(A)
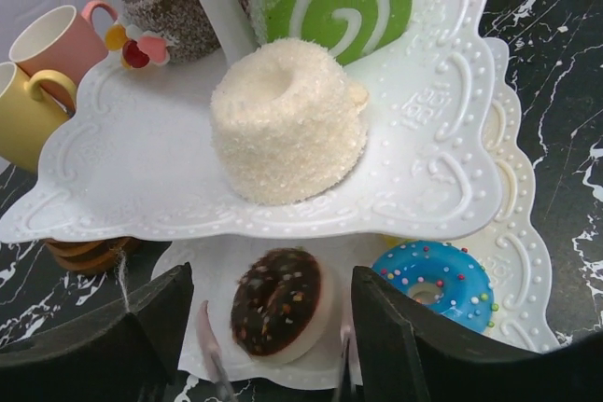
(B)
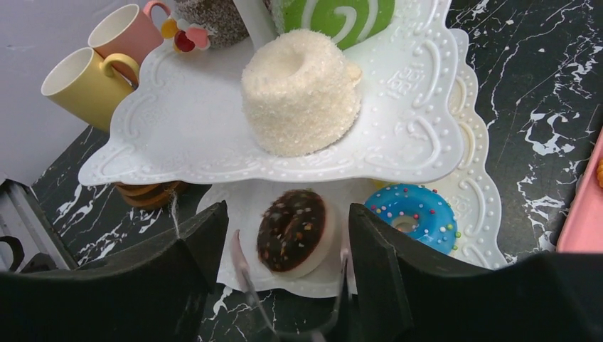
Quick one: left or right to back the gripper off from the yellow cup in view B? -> Right
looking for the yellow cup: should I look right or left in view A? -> Left
